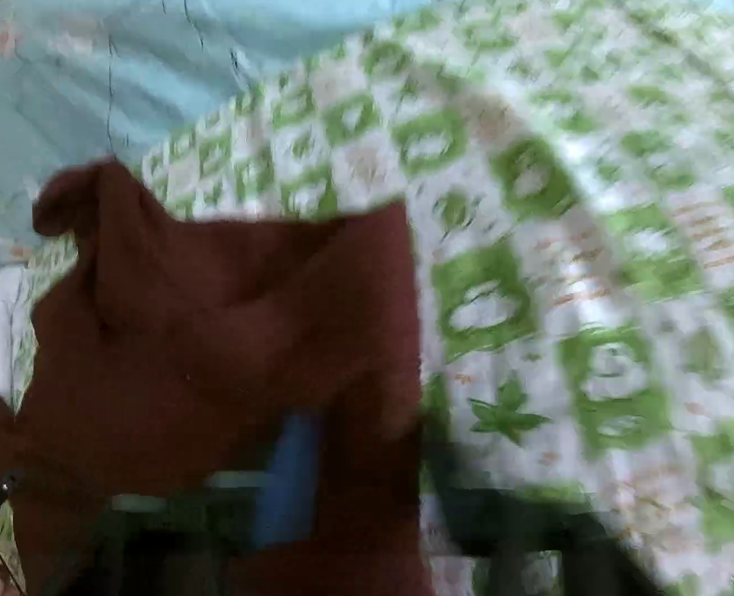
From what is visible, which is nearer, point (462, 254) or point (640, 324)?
point (640, 324)

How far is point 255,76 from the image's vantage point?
266mm

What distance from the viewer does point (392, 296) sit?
0.449 feet

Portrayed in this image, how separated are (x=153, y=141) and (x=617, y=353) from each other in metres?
0.425

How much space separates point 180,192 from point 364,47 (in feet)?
0.635

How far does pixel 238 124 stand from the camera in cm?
25.4

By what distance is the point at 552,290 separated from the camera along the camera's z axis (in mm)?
114

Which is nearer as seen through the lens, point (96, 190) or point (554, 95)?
point (554, 95)

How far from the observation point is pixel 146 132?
289 mm

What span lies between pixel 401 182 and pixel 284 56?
8.12 inches

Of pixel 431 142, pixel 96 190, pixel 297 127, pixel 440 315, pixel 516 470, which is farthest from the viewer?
pixel 96 190

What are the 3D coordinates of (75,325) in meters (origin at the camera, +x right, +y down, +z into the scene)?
(-0.252, 0.017, 0.220)

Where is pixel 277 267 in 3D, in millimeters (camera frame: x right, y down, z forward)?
(-45, -16, 170)

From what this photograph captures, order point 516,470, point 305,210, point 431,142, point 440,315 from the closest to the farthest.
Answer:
point 516,470
point 440,315
point 431,142
point 305,210

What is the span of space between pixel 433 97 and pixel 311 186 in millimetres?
92

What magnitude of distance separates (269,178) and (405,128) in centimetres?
9.6

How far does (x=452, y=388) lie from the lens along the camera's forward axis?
0.384 feet

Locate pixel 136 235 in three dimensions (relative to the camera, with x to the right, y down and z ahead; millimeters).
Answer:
(-183, -54, 230)

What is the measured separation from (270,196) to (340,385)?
0.142m

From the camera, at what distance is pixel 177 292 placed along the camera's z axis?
0.623 ft

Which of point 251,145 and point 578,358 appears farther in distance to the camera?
point 251,145

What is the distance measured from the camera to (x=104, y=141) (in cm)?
28.1

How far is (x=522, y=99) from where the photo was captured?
155 mm
